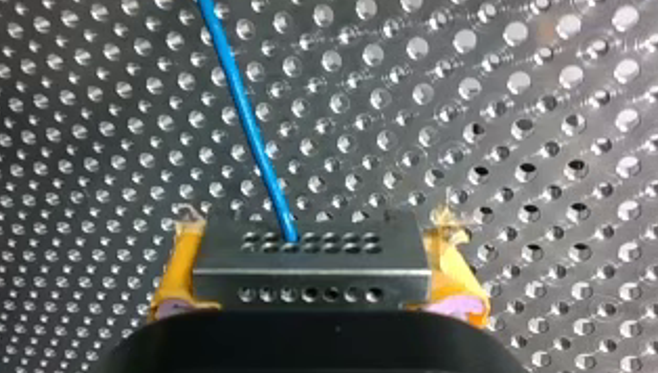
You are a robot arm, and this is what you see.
Order the table at <545, 110> and the point at <283, 325> by distance to the camera: which is closest?
point at <283, 325>
From where the camera sits, does the point at <126, 306> lie nearer than the connector at <306, 262>? (Y/N)
N
How much deeper does the point at <133, 91> sit in the image than the point at <407, 72>? Report lengths in millimetres.
55
Estimate how far from the lens the point at <17, 206> is. Report lengths in millimetres.
403
How far away from the viewer does the point at <189, 185> sit? Report lengths in millimetres.
350
Estimate the distance from the camera to the point at <533, 32>. Report lengths in millimetres.
258
Estimate, in the real 3D scene, the distance from the table at <545, 110> to the connector at <306, 262>. Report lengths in millimetres.
186
